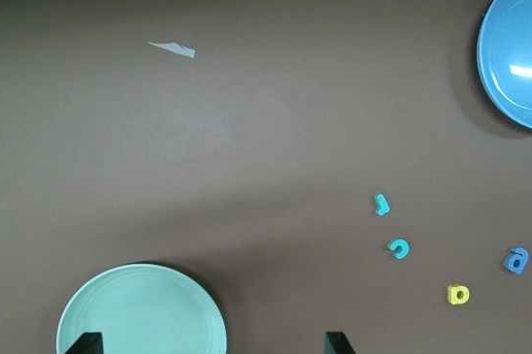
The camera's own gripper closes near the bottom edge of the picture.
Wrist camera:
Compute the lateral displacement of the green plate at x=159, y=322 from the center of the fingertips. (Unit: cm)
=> Left 8.8 centimetres.
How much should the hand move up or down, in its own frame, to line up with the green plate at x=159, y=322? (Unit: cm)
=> Down 11.7 centimetres.
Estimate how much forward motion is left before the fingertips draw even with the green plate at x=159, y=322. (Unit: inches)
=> 11.4 inches.
